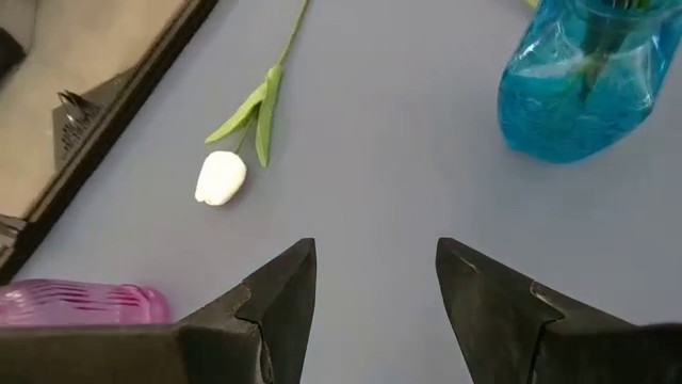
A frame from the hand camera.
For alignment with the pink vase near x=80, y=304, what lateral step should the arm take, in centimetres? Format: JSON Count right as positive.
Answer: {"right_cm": -18.3}
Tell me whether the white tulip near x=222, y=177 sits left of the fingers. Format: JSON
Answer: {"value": true}
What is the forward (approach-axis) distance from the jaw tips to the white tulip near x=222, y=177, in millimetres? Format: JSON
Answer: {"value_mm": 173}
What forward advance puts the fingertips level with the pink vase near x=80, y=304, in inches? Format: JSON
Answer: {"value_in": 3.5}
